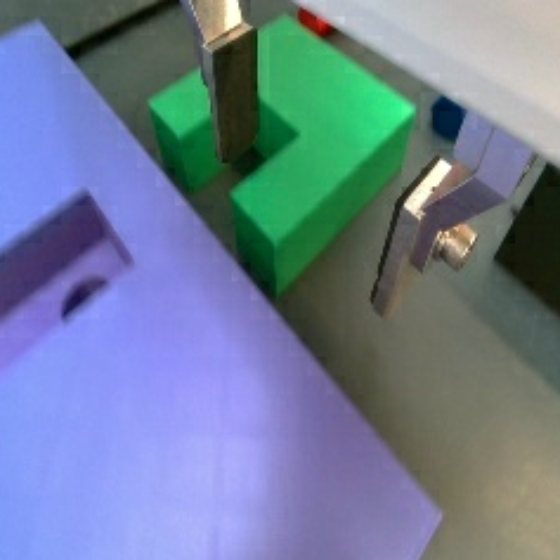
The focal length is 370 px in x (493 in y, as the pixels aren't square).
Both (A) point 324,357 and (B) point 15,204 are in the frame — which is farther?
(A) point 324,357

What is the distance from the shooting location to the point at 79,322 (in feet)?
0.352

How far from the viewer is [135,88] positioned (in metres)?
0.248

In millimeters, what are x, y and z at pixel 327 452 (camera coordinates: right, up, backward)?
(12, -32, -90)

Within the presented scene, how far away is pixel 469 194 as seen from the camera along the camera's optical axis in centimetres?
9.4

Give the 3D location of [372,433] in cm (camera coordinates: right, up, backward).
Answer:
(2.3, -2.9, -9.3)

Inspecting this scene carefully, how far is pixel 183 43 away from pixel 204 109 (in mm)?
110

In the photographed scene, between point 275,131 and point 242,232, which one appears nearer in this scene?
point 242,232

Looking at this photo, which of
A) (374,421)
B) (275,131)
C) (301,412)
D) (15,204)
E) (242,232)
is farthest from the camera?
(275,131)

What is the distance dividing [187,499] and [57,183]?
0.098 m

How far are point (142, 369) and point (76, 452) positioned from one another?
0.021m

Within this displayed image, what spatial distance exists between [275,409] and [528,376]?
4.89 inches

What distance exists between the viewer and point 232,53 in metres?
0.144

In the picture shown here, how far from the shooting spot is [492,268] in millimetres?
182

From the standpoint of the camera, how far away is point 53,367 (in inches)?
3.98

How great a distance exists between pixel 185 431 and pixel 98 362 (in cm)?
3.0

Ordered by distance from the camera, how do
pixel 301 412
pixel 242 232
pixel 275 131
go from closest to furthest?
pixel 301 412 < pixel 242 232 < pixel 275 131

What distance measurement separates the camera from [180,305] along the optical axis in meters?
0.110

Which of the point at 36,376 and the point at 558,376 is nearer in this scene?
the point at 36,376

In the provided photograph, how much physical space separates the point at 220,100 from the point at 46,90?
7.6 cm

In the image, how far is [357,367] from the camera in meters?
0.159

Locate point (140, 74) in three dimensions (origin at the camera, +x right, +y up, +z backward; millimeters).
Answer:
(-97, 107, -256)

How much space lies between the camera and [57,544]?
8.2 cm
